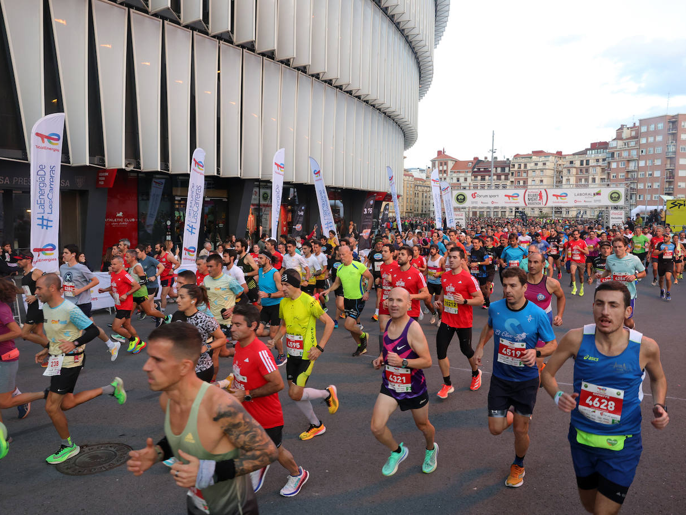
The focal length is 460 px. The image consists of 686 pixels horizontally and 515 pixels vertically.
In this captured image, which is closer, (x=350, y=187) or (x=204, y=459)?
(x=204, y=459)

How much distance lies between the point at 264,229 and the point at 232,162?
7.33m

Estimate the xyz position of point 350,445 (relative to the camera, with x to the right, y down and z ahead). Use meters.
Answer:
(0.08, 2.08, 5.12)

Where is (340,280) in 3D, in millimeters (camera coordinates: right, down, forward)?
(-57, 439, 8696)

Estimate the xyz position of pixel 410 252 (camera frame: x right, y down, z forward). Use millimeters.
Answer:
(1135, -88, 7787)

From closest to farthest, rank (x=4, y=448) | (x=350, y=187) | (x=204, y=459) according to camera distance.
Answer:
(x=204, y=459) < (x=4, y=448) < (x=350, y=187)

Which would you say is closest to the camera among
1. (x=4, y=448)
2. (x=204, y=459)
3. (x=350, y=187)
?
(x=204, y=459)

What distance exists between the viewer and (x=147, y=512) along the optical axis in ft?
12.8

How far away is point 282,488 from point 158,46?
2003 cm

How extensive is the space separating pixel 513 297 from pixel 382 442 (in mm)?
1870

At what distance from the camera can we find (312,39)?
89.1 ft

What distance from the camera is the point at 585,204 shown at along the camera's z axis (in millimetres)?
43311

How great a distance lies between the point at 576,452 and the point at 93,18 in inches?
812

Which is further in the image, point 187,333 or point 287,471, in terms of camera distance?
point 287,471

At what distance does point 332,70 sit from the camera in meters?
29.1

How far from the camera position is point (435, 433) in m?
5.38

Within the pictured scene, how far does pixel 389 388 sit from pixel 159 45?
1981 centimetres

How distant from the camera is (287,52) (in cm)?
2495

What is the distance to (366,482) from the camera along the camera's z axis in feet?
14.4

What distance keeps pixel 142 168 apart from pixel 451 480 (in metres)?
18.8

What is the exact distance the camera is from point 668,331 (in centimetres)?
1045

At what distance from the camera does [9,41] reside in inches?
594

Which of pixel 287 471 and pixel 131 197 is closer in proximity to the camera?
pixel 287 471
